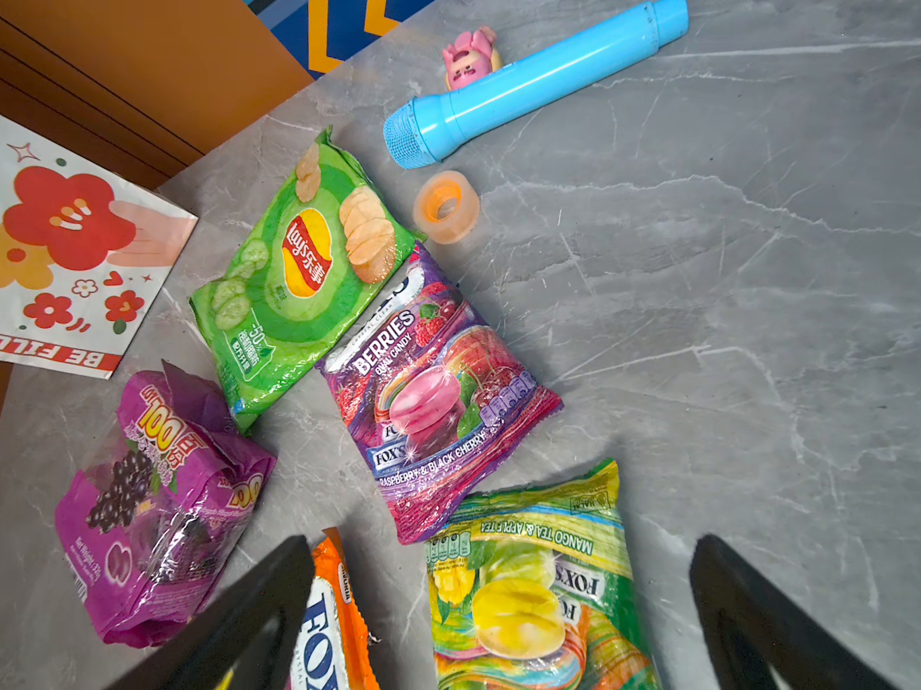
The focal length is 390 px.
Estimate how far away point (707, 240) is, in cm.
23.6
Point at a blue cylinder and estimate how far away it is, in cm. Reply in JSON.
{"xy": [434, 123], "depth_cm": 30.1}
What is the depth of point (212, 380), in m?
0.389
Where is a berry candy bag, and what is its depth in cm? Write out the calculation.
Pixel: (438, 396)
Edge pixels: (357, 334), (485, 475)
Size in the image = √((485 - 357)² + (475 - 334)²) = 190 px
Real size ≈ 12.3 cm
Depth = focal length · real size / size in the image = 390 · 12.3 / 190 = 25.2 cm
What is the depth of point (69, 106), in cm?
45.5
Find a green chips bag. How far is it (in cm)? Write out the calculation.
Pixel: (326, 245)
Edge pixels: (218, 371), (371, 186)
Size in the image = √((371 - 218)² + (371 - 186)²) = 240 px
Real size ≈ 20.5 cm
Depth = focal length · real size / size in the image = 390 · 20.5 / 240 = 33.3 cm
